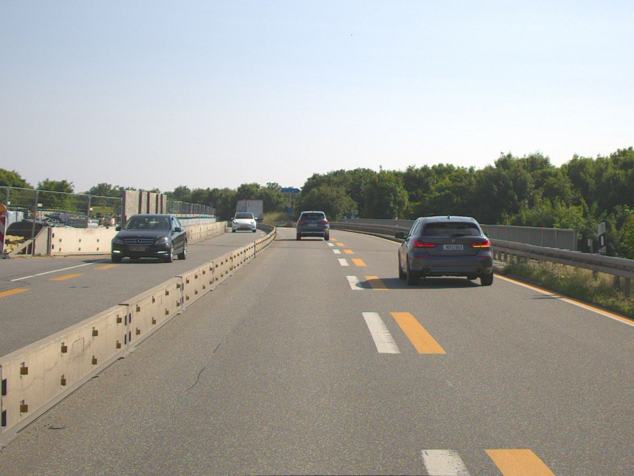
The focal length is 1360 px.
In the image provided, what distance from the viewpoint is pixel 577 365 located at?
13899 millimetres

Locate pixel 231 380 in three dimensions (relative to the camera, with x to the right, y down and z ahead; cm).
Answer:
(-79, 130, 1251)

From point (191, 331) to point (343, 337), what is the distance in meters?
2.05

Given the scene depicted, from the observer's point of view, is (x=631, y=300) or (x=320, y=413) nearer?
(x=320, y=413)

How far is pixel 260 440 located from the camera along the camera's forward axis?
30.2 ft

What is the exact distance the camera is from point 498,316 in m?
20.1

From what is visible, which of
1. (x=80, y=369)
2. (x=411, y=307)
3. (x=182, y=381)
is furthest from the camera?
(x=411, y=307)

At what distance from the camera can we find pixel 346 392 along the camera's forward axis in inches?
457

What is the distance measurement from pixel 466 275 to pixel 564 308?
5395 mm

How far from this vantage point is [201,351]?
15.1m

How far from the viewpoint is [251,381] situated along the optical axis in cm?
1249

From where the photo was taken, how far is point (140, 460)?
8448mm

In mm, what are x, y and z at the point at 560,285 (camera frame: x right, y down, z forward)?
(4929, 963, 27430)

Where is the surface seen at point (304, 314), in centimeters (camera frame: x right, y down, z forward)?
(-19, 114, 2036)

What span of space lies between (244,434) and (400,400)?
2226mm

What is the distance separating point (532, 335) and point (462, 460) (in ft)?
28.6

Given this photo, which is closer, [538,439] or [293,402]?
[538,439]

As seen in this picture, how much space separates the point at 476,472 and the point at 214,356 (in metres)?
6.67

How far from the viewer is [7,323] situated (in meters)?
18.5

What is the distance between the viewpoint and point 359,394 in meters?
11.6

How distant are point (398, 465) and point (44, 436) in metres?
2.56

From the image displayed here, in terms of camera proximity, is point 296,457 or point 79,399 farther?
point 79,399

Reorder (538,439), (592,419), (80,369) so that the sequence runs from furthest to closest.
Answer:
(80,369) → (592,419) → (538,439)
